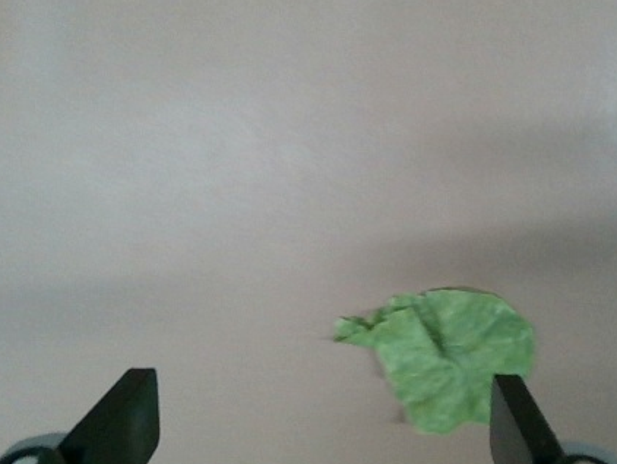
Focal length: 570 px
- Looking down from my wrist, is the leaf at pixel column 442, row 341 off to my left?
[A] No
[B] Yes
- A
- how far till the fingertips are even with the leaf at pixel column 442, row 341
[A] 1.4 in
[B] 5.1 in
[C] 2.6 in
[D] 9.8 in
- D
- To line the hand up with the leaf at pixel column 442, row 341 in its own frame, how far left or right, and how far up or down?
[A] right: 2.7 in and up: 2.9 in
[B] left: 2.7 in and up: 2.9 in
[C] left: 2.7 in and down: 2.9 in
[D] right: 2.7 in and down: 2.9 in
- D
